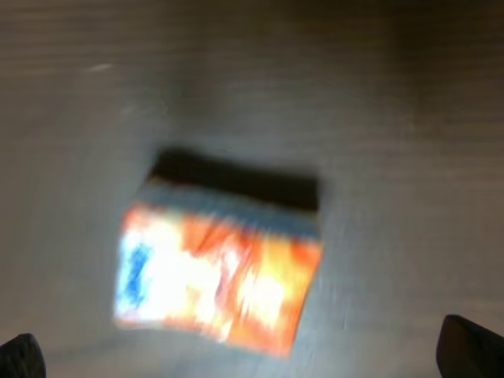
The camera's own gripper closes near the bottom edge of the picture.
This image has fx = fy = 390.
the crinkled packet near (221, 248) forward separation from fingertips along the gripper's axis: 0.042 metres
